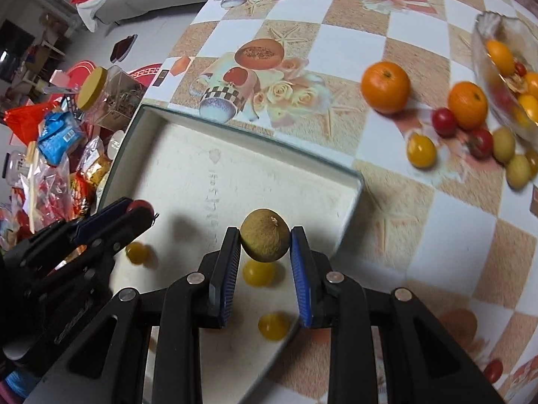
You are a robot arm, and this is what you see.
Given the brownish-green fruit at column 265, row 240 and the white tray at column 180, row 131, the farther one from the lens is the white tray.
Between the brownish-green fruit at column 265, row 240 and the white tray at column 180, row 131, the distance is 15.3 centimetres.
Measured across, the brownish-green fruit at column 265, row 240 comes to 2.7 centimetres.
